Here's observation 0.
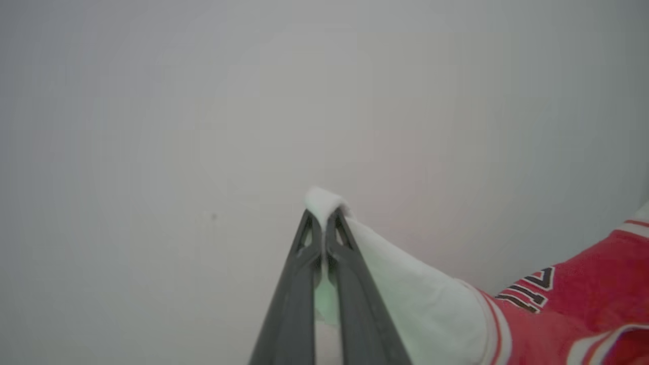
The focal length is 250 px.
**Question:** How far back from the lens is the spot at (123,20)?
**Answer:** 30.4 centimeters or so.

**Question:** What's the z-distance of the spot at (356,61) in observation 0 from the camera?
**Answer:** It's 30.5 centimeters away.

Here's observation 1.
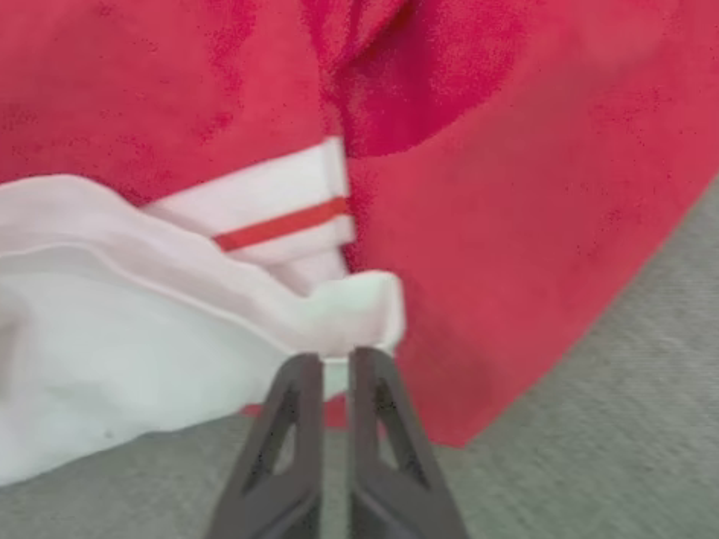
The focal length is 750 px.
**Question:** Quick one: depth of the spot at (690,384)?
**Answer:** The spot at (690,384) sits about 17.4 centimeters away.

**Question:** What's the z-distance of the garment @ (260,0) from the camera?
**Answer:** Around 13.4 centimeters.

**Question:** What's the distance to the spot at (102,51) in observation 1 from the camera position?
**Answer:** The depth is 13.1 centimeters.

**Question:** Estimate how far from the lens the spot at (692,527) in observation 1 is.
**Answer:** 16.7 centimeters.

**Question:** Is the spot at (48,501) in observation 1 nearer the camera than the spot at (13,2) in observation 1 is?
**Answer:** no

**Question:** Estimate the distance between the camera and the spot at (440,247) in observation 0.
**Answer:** 36.6 centimeters from the camera.

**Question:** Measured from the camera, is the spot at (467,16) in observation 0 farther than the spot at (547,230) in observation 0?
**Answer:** no

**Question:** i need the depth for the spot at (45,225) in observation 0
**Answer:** The spot at (45,225) in observation 0 sits about 28.8 centimeters away.

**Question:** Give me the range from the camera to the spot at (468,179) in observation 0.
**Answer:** 35.0 centimeters from the camera.

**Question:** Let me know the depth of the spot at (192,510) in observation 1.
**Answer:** I'd estimate 17.4 centimeters.

